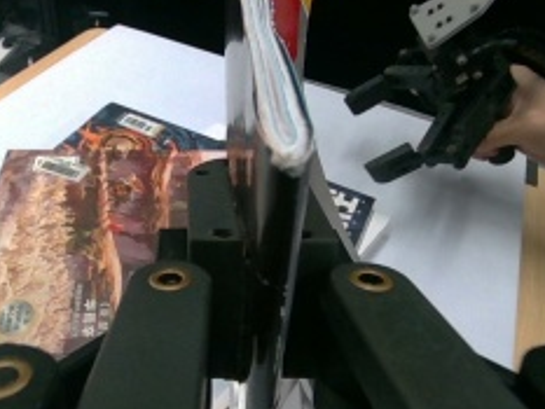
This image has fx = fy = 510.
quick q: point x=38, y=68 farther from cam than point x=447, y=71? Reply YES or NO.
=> YES
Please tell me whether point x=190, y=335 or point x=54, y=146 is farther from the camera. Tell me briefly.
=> Comparing point x=190, y=335 with point x=54, y=146, the object at greater depth is point x=54, y=146.
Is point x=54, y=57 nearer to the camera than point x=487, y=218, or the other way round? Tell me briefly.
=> Weighing point x=487, y=218 against point x=54, y=57 for camera distance, the nearer is point x=487, y=218.
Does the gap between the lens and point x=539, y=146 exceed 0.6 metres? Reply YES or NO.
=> NO
